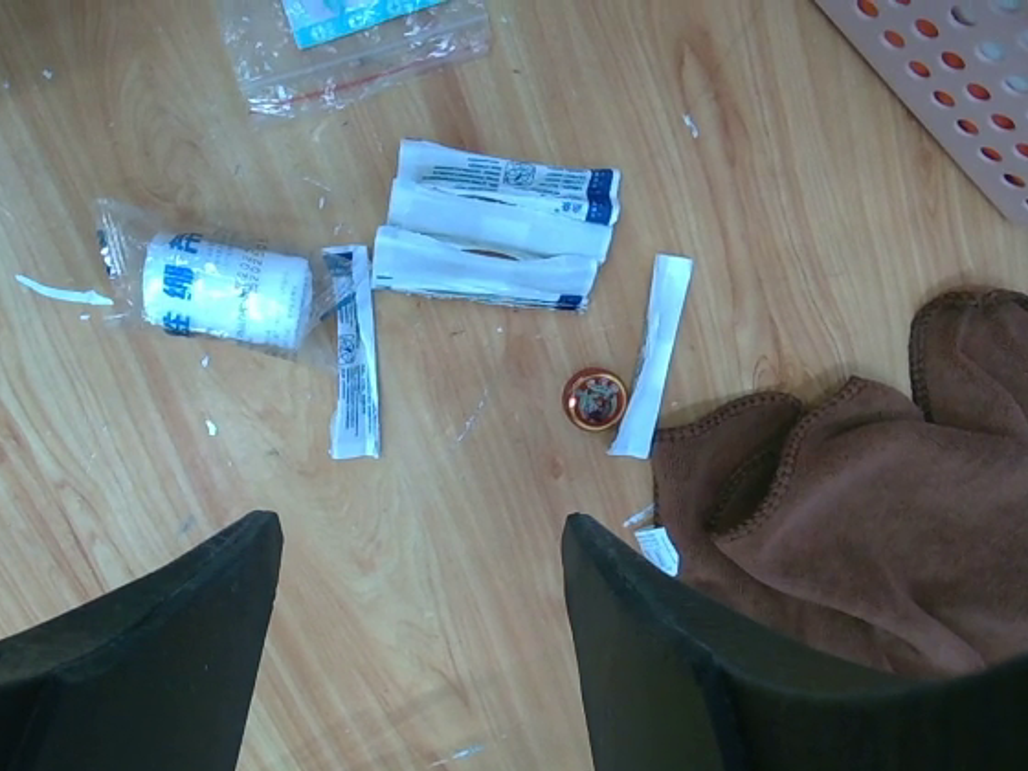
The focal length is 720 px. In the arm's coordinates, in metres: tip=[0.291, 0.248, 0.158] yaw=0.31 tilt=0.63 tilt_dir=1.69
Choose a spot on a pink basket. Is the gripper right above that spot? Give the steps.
Pink basket: at (962, 63)
Spot straight below the gripper: (384, 396)
Gap right in the picture ≈ 0.191 m
Gap up in the picture ≈ 0.117 m
Picture right, in the arm's axes = (cos(yaw), sin(yaw)) = (cos(0.31), sin(0.31)) = (0.952, 0.305)
Picture up, in the arm's axes = (-sin(yaw), cos(yaw)) = (-0.305, 0.952)
Move = gap right × picture right + gap up × picture up = 0.191 × (0.952, 0.305) + 0.117 × (-0.305, 0.952) = (0.146, 0.170) m
New position = tip + move = (0.291, 0.248) + (0.146, 0.170) = (0.437, 0.418) m
Distance to move = √(0.146² + 0.170²) = 0.224 m
Lined up (within 0.02 m)? 0.224 ≥ 0.02, so no
